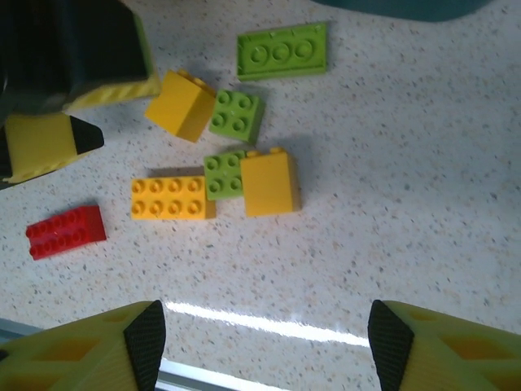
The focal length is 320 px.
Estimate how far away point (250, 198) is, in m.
0.207
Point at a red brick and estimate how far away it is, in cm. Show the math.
Pixel: (65, 232)
Edge pixels: (29, 242), (102, 220)
Apparent span = √((102 − 29)² + (242 − 220)²) = 76 px
Real span ≈ 6.6 cm
Depth = focal length × real span / apparent span = 320 × 6.6 / 76 = 27.8 cm
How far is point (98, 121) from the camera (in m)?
0.280
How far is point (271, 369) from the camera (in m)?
0.234
